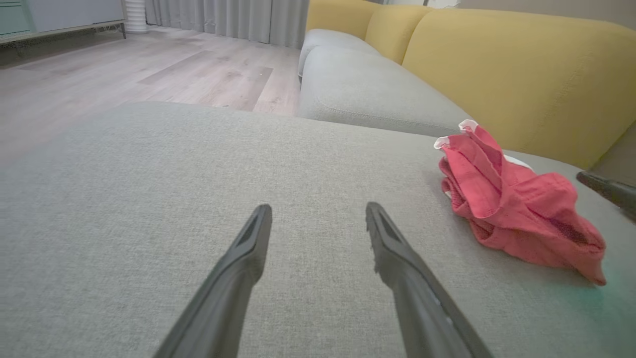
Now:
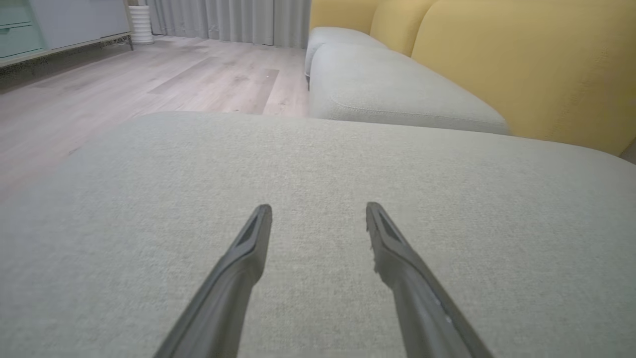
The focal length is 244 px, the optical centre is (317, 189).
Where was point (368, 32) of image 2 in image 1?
[363, 37]
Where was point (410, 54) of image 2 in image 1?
[401, 62]
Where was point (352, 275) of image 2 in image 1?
[308, 262]
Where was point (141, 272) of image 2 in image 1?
[109, 249]
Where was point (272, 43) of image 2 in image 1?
[268, 41]
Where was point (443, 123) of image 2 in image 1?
[424, 130]
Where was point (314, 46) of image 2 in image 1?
[308, 48]
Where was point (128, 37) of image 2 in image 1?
[121, 24]
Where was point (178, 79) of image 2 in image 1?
[170, 71]
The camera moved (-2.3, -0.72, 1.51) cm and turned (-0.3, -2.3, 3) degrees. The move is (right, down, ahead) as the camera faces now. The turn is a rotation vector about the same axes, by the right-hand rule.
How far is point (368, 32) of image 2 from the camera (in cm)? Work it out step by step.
Match in image 1: (363, 37)
Lens distortion: small
Without the rotation = (363, 37) rotated by (0.3, 2.3, -3) degrees = (365, 32)
Shift in x = 365 - 368 = -3 px, too small to triangulate
Estimated depth: about 251.2 cm
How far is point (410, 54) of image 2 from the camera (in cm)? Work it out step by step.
Match in image 1: (401, 62)
Lens distortion: small
Without the rotation = (401, 62) rotated by (0.3, 2.3, -3) degrees = (405, 54)
Shift in x = 405 - 410 = -5 px, too small to triangulate
Estimated depth: about 156.8 cm
